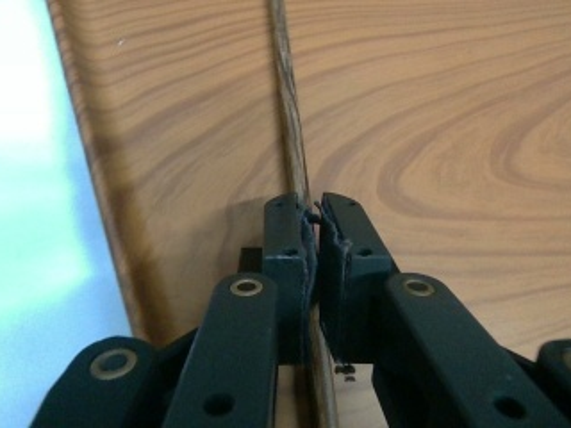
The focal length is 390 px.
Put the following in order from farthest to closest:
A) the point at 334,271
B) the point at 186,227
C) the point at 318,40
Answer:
the point at 318,40, the point at 186,227, the point at 334,271

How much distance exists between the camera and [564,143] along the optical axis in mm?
149

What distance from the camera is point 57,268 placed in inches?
3.92

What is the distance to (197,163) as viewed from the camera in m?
0.113

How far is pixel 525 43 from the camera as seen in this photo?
159mm

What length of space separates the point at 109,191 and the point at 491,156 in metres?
0.126

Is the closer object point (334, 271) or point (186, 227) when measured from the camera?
point (334, 271)

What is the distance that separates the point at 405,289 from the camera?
72mm

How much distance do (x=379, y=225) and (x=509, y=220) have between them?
0.160ft

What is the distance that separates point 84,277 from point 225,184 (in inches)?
1.79

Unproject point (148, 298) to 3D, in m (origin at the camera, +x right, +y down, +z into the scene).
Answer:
(-0.036, 0.022, 0.100)

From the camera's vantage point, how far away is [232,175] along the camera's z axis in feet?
0.375

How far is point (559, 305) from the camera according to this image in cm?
12.9

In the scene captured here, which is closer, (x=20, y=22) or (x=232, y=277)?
(x=232, y=277)

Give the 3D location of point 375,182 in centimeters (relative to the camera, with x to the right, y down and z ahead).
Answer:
(2.9, -1.0, 12.5)

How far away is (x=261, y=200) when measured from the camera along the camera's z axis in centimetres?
11.4

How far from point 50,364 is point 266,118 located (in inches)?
3.54

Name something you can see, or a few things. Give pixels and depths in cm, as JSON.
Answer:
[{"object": "wooden tray", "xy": [473, 134], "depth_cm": 14.0}, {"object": "chopstick", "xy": [289, 115], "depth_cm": 12.4}]
